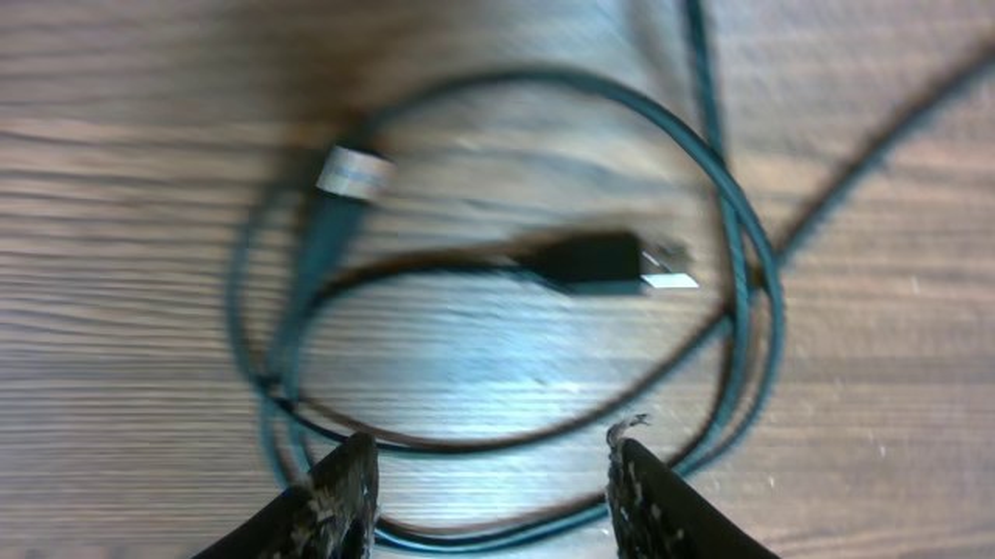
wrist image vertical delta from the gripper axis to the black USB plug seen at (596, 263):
0.012m up
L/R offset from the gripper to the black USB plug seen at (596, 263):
0.029m right
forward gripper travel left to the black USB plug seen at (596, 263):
0.064m
